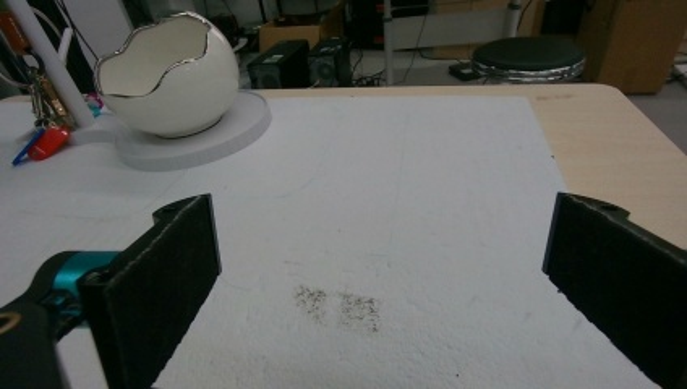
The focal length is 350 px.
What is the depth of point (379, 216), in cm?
25.2
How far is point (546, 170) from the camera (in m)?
0.273
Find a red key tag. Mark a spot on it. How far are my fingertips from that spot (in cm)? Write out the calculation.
Where the fingertips would meet: at (371, 214), depth ≈ 11.2 cm
Red key tag: at (54, 140), depth ≈ 38.8 cm
Forward = object depth − fingertip depth = 38.8 − 11.2 = 27.6 cm
Right of the fingertips ≈ -33.0 cm
Down from the fingertips ≈ -6.6 cm
Distance = √(forward² + right² + down²) = √(27.6² + (-33.0)² + (-6.6)²) = 43.5 cm
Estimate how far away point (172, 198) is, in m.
0.298
